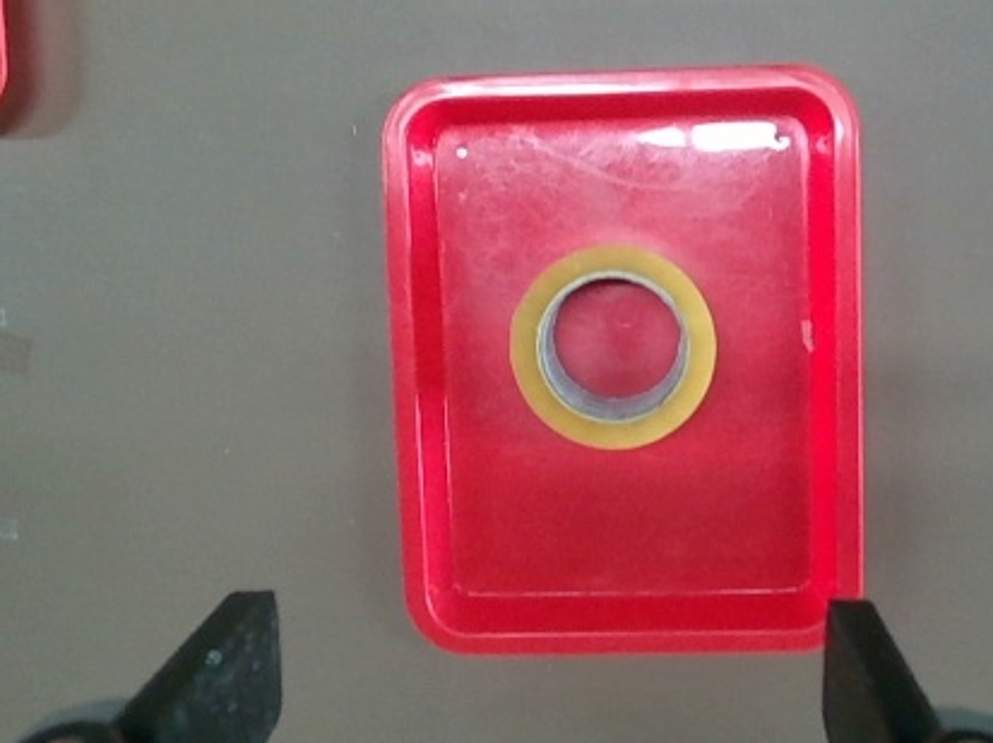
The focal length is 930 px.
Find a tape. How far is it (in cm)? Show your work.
Position in the image: (597, 421)
Edge pixels: (510, 347), (715, 347)
Size in the image = 715 - 510 = 205 px
Real size: about 11.1 cm
Distance from the camera = focal length * real size / size in the image = 930 * 11.1 / 205 = 50.4 cm
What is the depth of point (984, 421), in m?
0.55
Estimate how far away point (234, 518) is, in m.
0.58
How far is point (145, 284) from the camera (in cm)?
56.6
